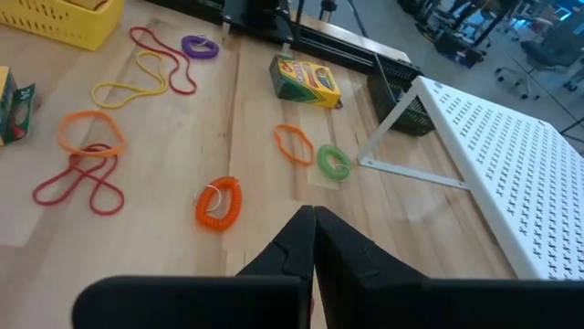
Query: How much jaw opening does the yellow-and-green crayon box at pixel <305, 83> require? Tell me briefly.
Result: roughly 10.6 centimeters
